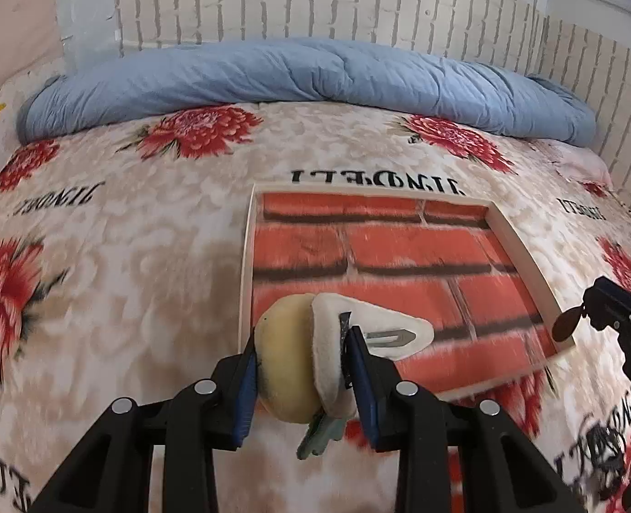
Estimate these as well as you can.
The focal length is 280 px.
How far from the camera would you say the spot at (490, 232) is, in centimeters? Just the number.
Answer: 34.6
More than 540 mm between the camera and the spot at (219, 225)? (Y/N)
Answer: N.
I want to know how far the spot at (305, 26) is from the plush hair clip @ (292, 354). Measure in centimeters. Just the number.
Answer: 110.3
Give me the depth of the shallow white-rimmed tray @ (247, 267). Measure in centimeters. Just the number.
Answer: 23.7
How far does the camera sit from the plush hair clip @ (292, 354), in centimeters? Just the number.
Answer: 9.7
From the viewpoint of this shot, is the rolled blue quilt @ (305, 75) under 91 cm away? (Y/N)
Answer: Y.
